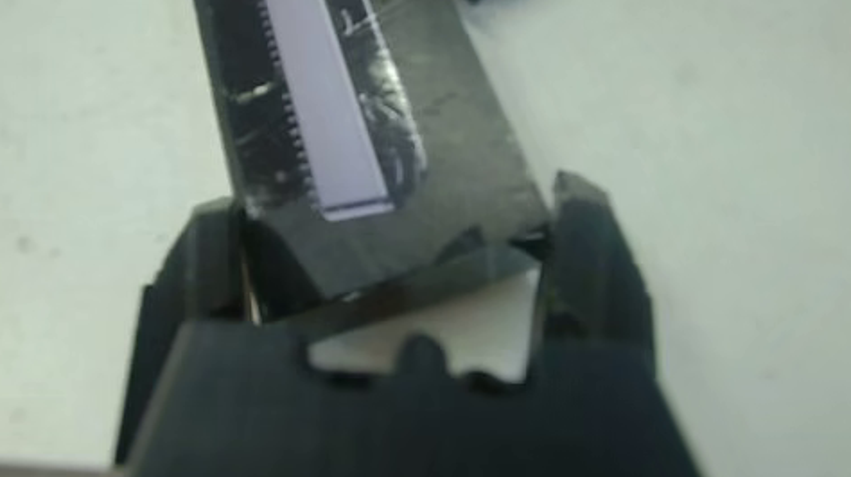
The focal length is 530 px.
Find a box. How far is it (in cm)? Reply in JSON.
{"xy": [385, 189], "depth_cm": 9.8}
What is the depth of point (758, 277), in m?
0.118
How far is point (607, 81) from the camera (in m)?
0.137
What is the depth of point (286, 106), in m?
0.107
